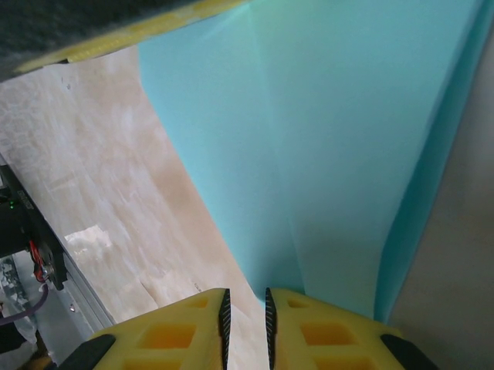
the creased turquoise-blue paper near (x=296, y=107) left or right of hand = right
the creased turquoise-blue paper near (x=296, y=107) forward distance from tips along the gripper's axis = 0.007 meters
